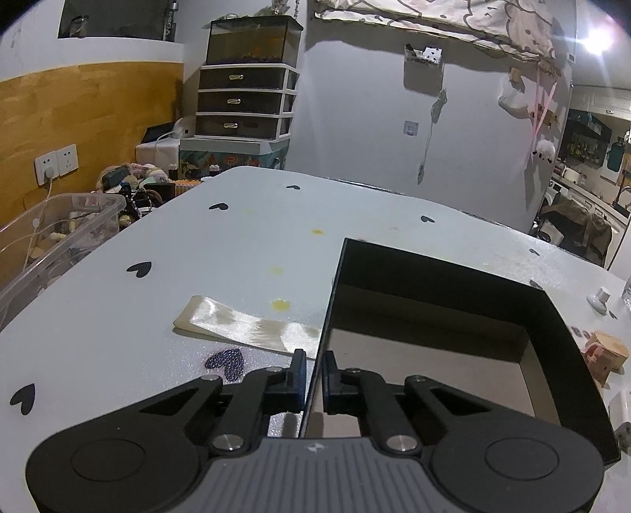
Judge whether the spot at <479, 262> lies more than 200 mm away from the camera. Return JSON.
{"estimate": true}

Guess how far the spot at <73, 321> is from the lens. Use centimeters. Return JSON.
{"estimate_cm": 20.3}

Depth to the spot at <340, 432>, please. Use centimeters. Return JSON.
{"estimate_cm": 17.0}

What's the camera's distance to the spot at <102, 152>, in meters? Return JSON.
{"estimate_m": 0.766}

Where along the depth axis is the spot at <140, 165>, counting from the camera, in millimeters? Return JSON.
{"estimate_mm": 882}

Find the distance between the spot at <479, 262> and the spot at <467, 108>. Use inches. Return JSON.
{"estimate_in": 35.7}

